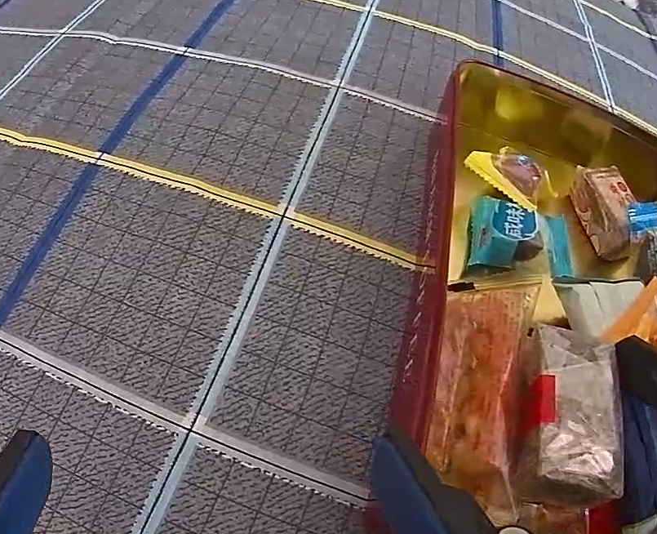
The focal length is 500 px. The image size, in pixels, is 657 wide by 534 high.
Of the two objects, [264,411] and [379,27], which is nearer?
[264,411]

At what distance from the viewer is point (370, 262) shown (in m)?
0.232

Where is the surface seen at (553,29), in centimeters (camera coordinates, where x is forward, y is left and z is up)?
(39.9, -22.1, 21.8)

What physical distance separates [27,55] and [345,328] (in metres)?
0.292

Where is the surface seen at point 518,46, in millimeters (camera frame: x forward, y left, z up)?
(364, -163, 177)

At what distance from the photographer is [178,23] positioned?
1.051 ft

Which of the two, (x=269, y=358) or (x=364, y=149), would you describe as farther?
(x=364, y=149)

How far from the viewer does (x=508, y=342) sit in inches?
6.99

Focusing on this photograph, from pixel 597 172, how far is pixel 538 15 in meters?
0.242

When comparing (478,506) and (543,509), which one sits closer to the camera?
(478,506)

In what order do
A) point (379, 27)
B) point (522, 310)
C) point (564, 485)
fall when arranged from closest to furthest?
point (564, 485), point (522, 310), point (379, 27)

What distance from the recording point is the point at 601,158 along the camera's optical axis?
27.9 cm

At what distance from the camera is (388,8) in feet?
1.188

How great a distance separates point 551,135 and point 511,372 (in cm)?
17.3

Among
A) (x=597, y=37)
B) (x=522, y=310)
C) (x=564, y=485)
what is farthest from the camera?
(x=597, y=37)

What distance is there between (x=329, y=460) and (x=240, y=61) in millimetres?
242

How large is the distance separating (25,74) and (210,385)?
25.3cm

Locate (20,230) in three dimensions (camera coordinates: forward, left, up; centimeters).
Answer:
(21.3, 14.9, 2.0)

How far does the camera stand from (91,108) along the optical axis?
26.4 centimetres

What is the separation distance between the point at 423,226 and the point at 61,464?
0.187m

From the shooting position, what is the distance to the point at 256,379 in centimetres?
19.4

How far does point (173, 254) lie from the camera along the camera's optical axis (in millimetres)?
218

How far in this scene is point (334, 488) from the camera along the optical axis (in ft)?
0.580
